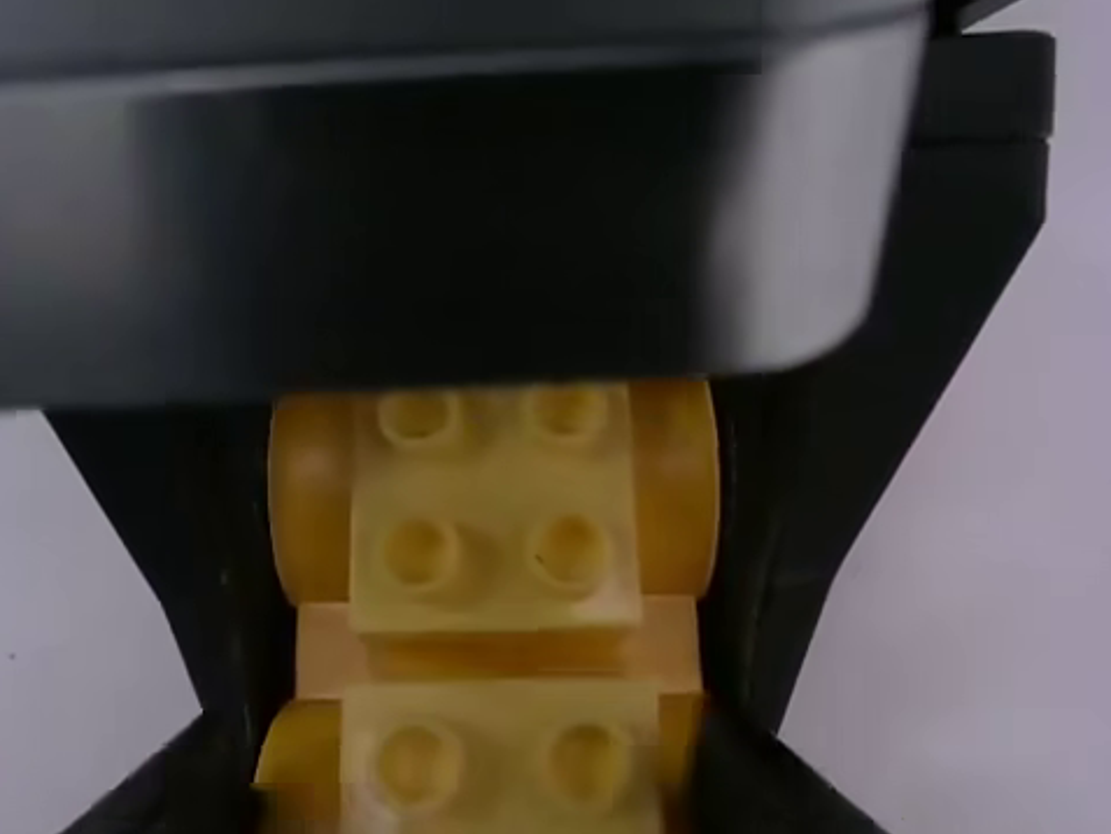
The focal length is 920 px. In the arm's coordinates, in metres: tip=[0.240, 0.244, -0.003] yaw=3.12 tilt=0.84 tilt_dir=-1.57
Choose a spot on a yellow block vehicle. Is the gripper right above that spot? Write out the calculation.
Yellow block vehicle: at (497, 653)
Going straight down, the gripper lands at: (473, 755)
Offset right in the picture ≈ 0.003 m
Offset up in the picture ≈ 0.010 m
Picture right, in the arm's axes = (cos(yaw), sin(yaw)) = (cos(3.12), sin(3.12)) = (-1.000, 0.022)
Picture up, in the arm's axes = (-sin(yaw), cos(yaw)) = (-0.022, -1.000)
Move = offset right * picture right + offset up * picture up = 0.003 * (-1.000, 0.022) + 0.010 * (-0.022, -1.000) = (-0.003, -0.010) m
Goal = tip + move = (0.240, 0.244) + (-0.003, -0.010) = (0.237, 0.234) m
Length of the move = sqrt((-0.003)^2 + (-0.010)^2) = 0.010 m
Lined up (within 0.02 m)? 0.010 < 0.02, so yes
